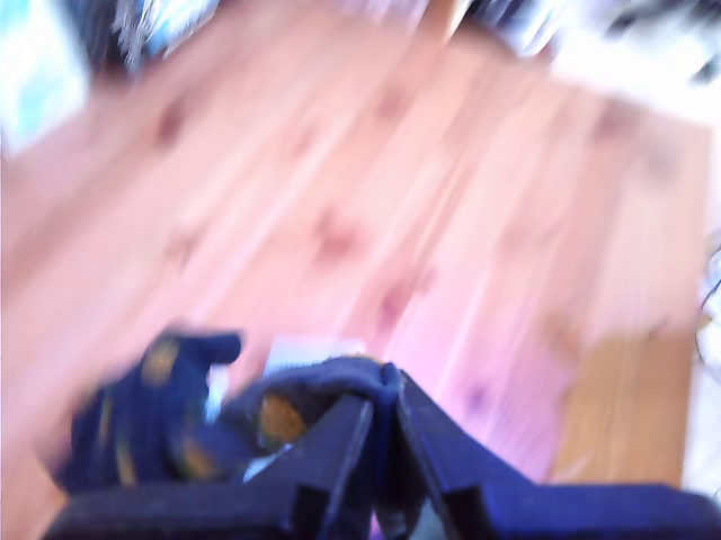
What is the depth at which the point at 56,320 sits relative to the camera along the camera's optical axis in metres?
0.444

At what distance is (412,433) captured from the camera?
0.097 meters

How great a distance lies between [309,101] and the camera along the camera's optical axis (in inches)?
26.79

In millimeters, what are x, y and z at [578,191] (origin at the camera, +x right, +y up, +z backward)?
(239, 96, -582)

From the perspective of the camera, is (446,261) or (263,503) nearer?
(263,503)

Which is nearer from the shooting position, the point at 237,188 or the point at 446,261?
the point at 446,261

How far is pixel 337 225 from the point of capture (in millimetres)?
533

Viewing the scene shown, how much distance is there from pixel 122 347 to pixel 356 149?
0.345 meters

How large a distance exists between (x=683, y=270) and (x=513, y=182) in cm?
19.5

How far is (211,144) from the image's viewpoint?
2.012 ft

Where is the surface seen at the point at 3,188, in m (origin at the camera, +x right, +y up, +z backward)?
(-0.386, 0.093, -0.542)

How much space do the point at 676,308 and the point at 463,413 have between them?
0.237 metres

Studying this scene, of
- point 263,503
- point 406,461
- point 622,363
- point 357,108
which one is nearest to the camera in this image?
point 263,503

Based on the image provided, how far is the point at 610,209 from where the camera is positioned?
56.4 centimetres

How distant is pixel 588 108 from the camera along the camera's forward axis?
0.691 meters

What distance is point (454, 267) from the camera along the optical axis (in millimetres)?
500

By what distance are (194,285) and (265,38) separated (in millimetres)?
466

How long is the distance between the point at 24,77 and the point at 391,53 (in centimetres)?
47.2

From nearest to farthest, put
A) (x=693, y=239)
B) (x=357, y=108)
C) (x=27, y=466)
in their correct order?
(x=27, y=466) < (x=693, y=239) < (x=357, y=108)

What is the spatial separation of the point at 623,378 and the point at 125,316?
428 millimetres

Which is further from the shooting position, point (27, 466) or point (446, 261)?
point (446, 261)

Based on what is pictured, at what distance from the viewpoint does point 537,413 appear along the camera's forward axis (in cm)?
40.2

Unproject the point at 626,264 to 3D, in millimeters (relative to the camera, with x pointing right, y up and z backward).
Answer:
(258, 11, -510)
